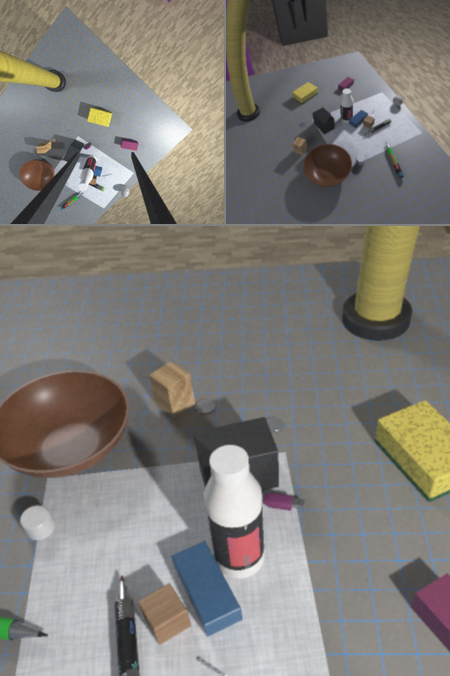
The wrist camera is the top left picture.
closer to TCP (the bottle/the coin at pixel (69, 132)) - The bottle
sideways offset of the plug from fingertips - Left by 4.2 inches
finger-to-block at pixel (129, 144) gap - 12.8 inches
